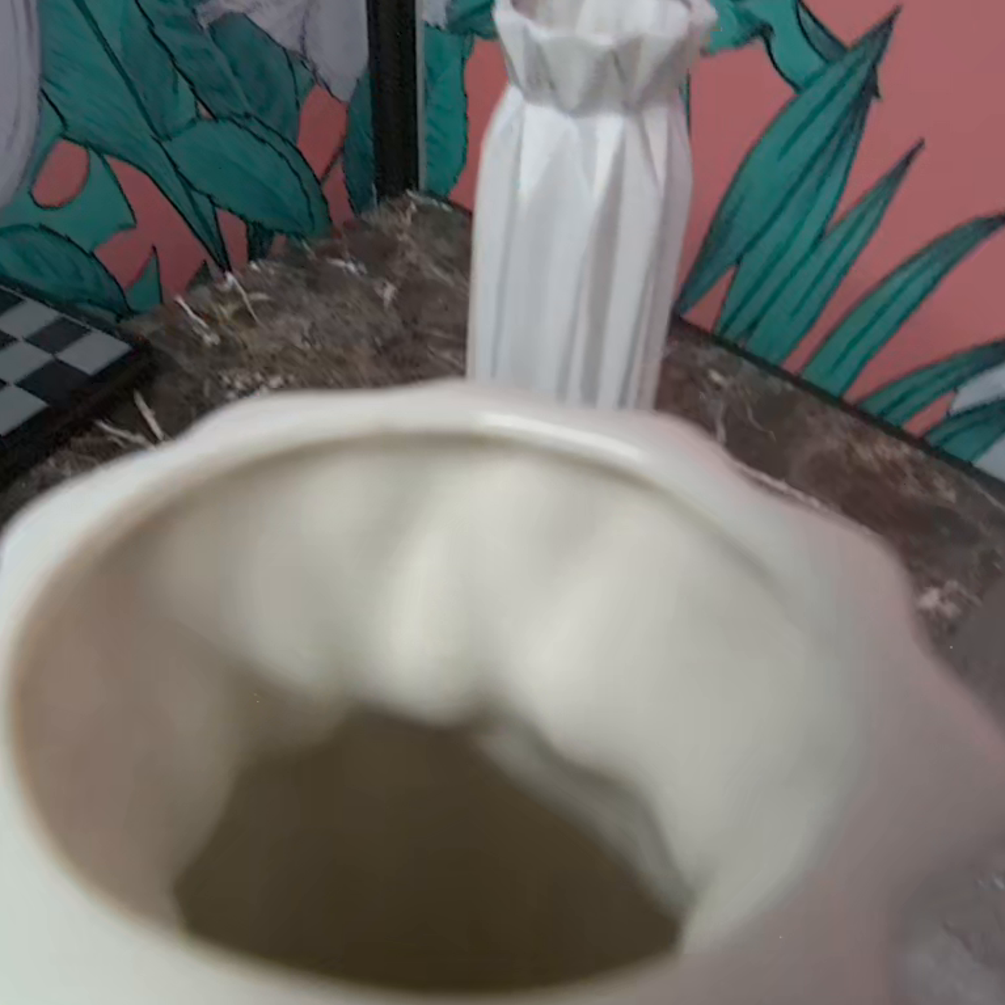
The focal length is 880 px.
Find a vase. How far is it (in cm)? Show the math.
Location: (579, 199)
Endpoints: (479, 170), (689, 197)
Span in pixels = √((689 − 479)² + (197 − 170)²) = 212 px
Actual span ≈ 7.2 cm
Distance = focal length × actual span / span in pixels = 880 × 7.2 / 212 = 29.9 cm
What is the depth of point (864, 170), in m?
0.481
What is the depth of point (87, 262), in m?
0.625
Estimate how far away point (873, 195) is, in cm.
48.5
